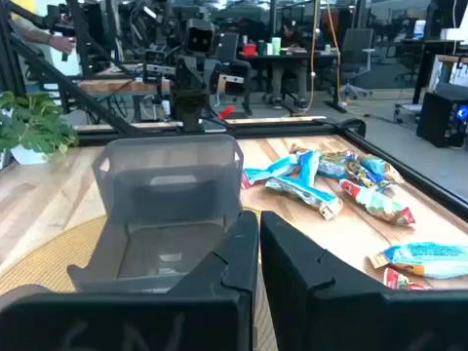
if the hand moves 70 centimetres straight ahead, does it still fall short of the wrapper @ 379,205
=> no
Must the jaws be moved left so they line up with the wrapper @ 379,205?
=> no
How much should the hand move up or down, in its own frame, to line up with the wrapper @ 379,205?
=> down 13.7 centimetres
